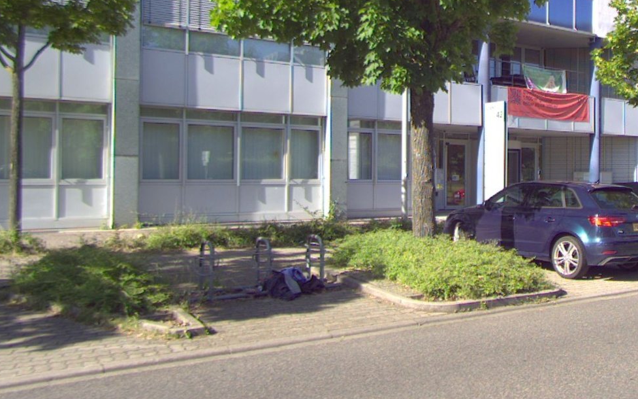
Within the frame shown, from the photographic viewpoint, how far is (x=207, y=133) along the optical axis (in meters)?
17.4

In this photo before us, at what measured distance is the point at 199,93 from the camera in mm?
16795

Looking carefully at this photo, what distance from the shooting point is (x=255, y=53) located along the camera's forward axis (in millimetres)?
17295

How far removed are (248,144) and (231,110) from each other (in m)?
1.00

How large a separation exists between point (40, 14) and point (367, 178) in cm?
959

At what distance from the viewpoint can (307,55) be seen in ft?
59.0

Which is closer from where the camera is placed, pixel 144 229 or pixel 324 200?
pixel 144 229

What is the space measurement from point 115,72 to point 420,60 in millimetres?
9186

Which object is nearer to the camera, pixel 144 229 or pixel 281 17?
pixel 281 17

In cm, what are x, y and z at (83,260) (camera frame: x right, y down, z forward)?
(-249, 62, 766)

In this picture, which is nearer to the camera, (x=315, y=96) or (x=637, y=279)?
(x=637, y=279)

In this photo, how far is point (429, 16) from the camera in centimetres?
879

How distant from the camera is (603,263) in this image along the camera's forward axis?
10.1 m

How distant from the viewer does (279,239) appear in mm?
13208

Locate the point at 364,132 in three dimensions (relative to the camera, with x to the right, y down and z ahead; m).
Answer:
(1.39, -1.92, 19.32)

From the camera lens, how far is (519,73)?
80.5ft

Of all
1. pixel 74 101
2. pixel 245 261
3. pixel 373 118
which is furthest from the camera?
pixel 373 118

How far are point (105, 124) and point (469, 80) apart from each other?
10.7 metres

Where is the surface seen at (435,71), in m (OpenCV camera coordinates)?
(1.64, -1.73, 8.87)

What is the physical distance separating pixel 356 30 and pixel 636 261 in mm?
5978

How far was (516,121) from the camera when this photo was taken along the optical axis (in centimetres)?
2107

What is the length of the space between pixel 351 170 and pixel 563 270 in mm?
10372

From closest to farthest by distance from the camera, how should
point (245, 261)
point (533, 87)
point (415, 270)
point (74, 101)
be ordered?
point (415, 270)
point (245, 261)
point (74, 101)
point (533, 87)
